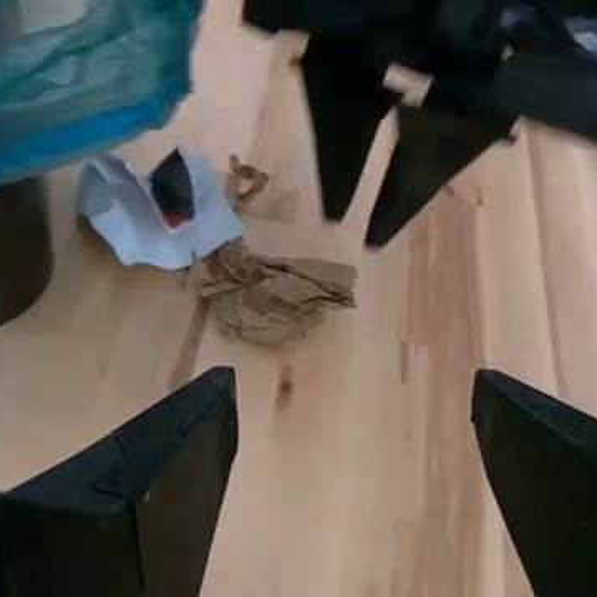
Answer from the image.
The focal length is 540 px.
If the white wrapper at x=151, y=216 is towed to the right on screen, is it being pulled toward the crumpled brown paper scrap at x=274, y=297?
Yes.
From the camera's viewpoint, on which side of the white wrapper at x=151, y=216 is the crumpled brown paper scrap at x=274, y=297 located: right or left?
Right.
